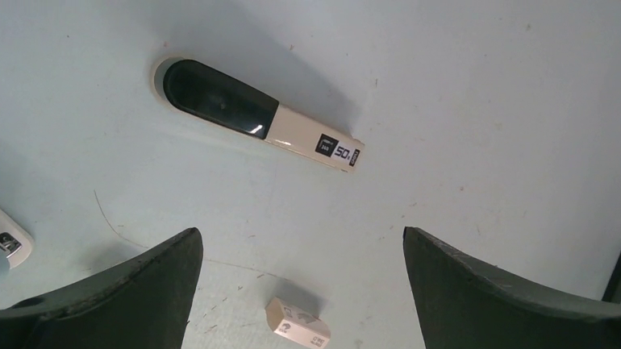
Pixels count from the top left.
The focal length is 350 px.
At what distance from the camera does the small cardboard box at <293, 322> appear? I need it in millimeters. 280 mm from the camera.
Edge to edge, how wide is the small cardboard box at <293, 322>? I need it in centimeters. 3 cm or so.
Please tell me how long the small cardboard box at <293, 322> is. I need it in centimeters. 6 cm.
